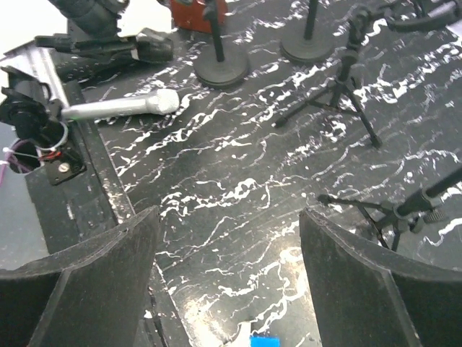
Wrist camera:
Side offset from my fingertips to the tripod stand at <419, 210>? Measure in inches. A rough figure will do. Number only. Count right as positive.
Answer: 8
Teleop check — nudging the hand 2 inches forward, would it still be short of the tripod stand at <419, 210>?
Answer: Yes
